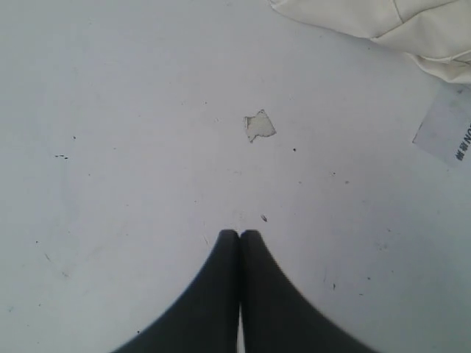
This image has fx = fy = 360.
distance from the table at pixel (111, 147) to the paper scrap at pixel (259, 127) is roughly 4.1 inches
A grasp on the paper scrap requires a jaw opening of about 0.8 inches.
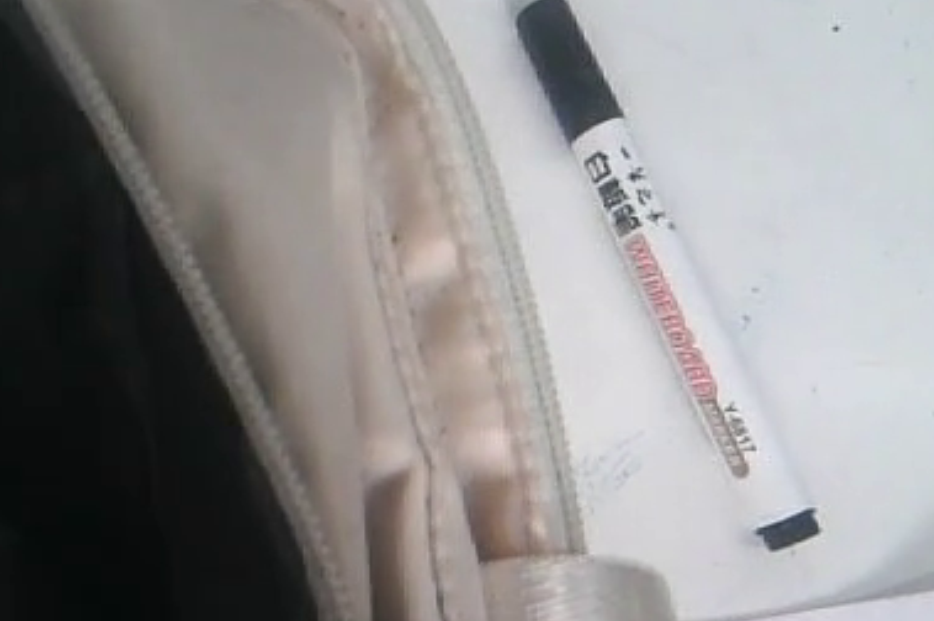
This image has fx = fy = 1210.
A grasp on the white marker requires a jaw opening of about 0.5 inches.
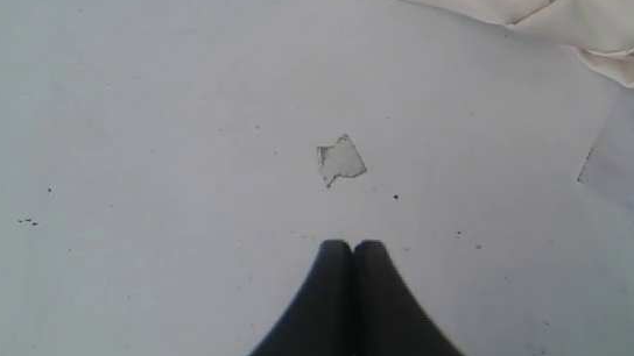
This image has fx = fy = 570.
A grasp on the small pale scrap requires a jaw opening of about 0.8 inches.
